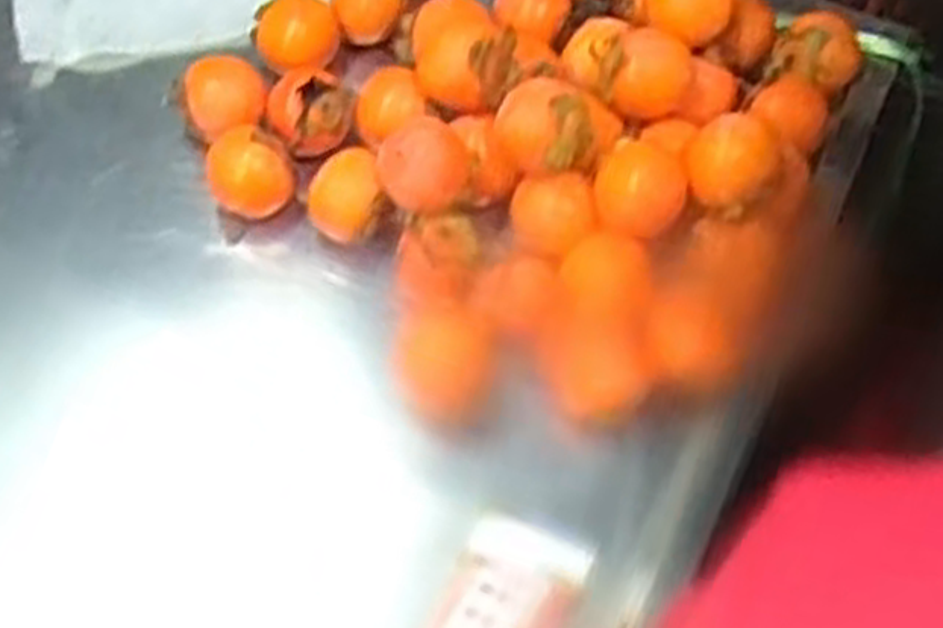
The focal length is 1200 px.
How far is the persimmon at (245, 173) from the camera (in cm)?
63.4
